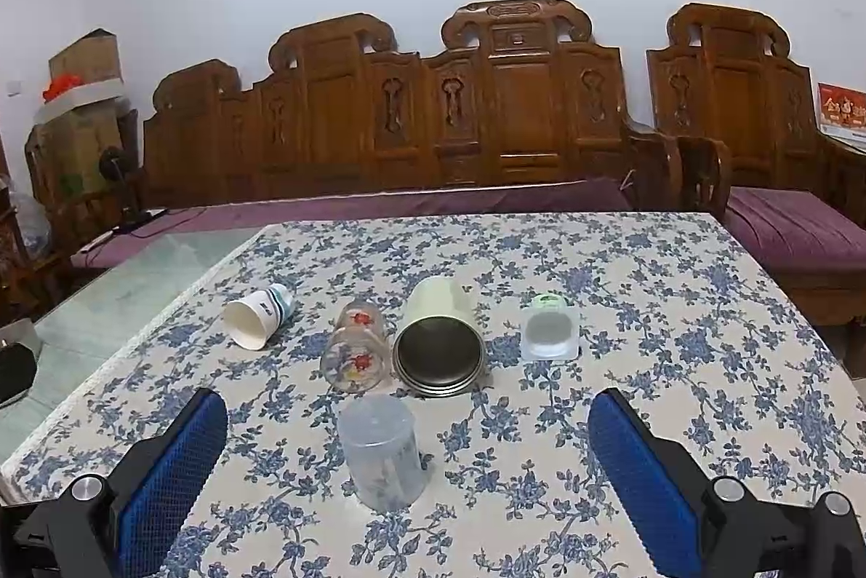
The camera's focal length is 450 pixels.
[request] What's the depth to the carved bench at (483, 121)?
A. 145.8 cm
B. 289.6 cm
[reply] A
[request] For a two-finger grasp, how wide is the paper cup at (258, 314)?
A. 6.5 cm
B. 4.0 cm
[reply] A
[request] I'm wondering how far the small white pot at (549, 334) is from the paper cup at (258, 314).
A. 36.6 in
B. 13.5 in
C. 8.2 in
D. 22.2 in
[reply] B
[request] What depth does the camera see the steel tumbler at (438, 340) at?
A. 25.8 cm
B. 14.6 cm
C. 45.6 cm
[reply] C
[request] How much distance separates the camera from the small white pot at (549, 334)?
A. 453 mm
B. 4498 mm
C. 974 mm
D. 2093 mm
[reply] A
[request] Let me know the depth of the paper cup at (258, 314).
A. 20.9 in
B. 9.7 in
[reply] A
